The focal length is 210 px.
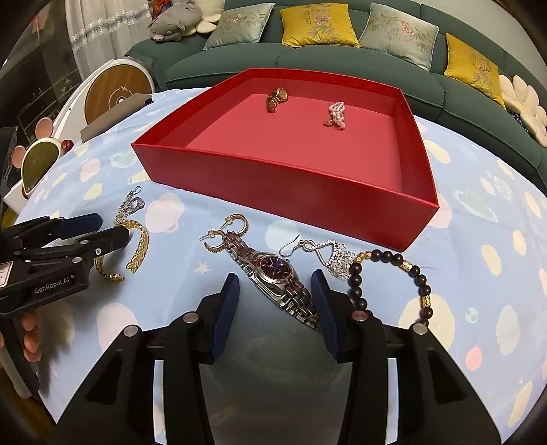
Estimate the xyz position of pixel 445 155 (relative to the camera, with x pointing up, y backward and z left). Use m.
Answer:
(0.086, -0.194, -0.221)

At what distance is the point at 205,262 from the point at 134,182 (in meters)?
0.15

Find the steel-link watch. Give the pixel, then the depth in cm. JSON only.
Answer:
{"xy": [273, 274], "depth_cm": 12.4}

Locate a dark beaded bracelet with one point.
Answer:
[390, 274]

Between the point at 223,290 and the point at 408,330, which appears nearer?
the point at 408,330

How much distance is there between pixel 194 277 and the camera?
13.0cm

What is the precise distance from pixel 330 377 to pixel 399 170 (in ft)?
0.61

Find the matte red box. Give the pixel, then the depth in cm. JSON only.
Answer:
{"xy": [307, 191], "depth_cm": 11.9}

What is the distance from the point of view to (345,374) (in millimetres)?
88

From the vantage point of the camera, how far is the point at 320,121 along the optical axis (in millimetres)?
238

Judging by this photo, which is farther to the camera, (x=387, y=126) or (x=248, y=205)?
(x=387, y=126)

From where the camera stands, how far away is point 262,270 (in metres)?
0.13

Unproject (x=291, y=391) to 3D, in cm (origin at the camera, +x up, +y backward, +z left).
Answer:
(-9.0, -8.5, -1.0)

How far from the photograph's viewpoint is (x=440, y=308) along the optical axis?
99 millimetres

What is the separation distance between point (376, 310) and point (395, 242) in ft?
0.15

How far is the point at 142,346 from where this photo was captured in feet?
0.19

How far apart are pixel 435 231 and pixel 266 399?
17.0 centimetres

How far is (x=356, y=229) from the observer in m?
0.13

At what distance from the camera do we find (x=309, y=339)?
0.10 metres

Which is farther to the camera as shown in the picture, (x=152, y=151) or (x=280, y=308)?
(x=152, y=151)
